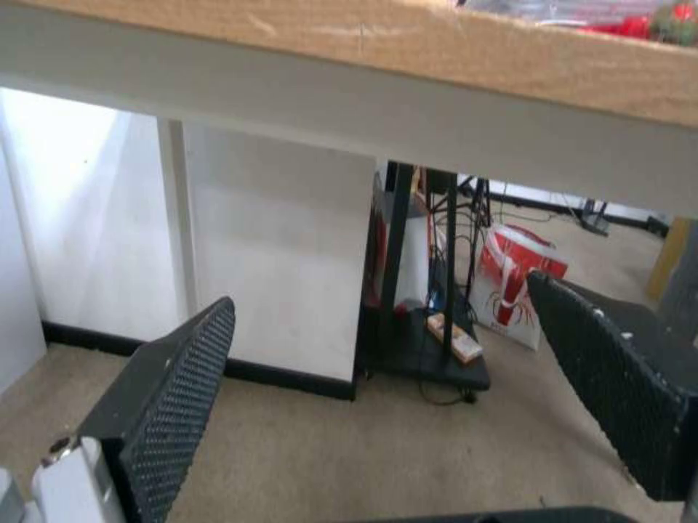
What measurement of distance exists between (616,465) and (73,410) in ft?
4.769

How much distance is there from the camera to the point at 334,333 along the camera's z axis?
0.965 m

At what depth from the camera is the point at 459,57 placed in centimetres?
13.9

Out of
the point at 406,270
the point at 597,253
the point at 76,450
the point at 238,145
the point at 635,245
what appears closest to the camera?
the point at 76,450

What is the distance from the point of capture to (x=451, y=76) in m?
0.141

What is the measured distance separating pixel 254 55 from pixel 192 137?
74.3 cm

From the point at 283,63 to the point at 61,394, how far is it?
1079mm

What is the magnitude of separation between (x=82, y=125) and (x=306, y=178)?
0.534m

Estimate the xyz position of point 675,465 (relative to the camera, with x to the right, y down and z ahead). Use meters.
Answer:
(0.061, 0.028, 0.067)

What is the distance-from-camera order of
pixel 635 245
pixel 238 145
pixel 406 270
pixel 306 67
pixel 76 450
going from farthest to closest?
1. pixel 635 245
2. pixel 406 270
3. pixel 238 145
4. pixel 306 67
5. pixel 76 450

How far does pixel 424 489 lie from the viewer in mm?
851

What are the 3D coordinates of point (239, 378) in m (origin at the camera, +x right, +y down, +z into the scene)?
(-0.323, 0.236, 1.021)

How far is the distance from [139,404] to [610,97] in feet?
0.575

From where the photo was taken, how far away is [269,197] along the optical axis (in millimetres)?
849

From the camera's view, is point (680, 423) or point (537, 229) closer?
point (680, 423)

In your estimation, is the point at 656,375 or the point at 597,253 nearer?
the point at 656,375

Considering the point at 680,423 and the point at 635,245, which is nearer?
the point at 680,423

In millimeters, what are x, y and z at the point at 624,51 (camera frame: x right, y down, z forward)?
(105, -63, 135)

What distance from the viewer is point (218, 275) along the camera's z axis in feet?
3.042

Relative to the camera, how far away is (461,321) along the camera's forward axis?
1.280 metres

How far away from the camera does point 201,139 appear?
0.811 m

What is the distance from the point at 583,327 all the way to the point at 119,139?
0.981 meters

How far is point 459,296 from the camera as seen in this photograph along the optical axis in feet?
4.738
